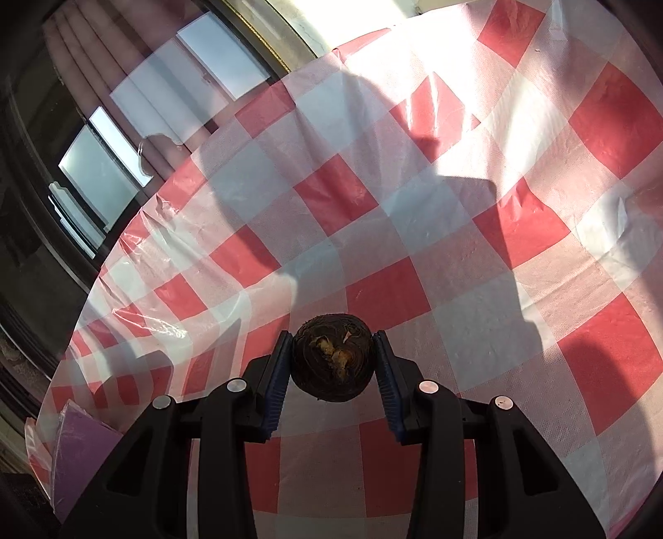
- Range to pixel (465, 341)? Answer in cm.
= 12.1
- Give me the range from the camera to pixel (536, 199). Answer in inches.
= 5.0
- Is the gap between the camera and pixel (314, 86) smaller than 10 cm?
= No
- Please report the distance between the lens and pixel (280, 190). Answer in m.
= 0.212
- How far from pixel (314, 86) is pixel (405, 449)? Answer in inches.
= 9.7
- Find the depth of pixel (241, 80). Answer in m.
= 0.376
